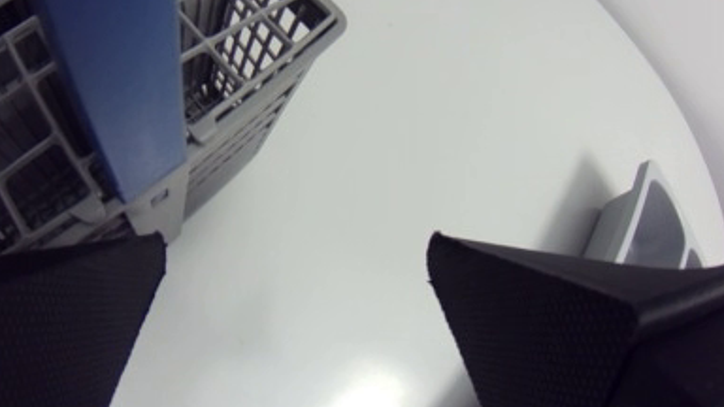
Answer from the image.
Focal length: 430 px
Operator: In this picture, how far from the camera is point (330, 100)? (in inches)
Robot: 9.9 in
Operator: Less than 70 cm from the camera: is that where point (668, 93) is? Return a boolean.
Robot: true
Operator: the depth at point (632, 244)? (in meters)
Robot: 0.334 m
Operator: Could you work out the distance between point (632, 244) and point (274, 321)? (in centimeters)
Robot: 31.6 cm
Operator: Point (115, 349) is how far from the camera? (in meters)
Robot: 0.074 m
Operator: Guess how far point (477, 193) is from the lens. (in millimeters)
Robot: 279 mm
